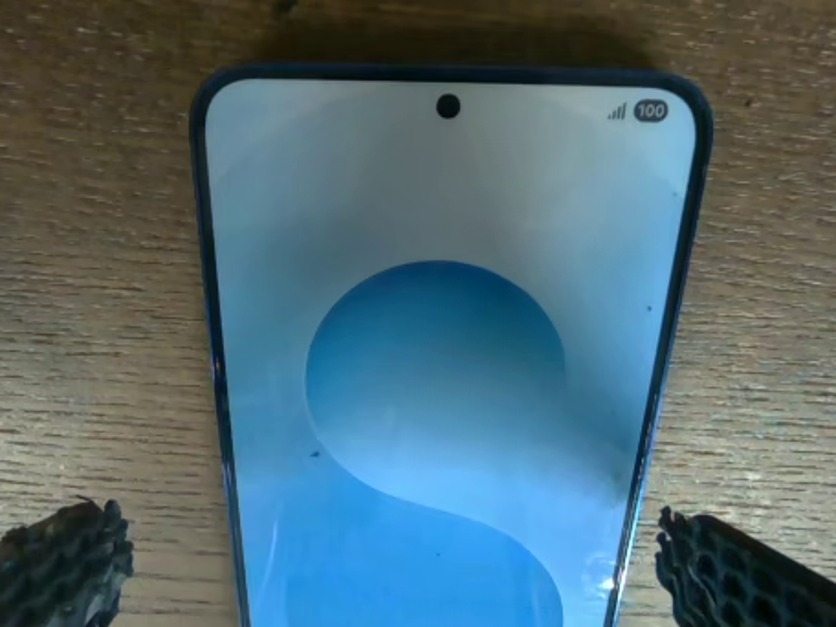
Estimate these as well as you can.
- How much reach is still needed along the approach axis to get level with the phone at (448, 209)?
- 0.021 metres
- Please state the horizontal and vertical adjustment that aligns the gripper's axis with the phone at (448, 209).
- right: 0.007 metres / up: 0.048 metres
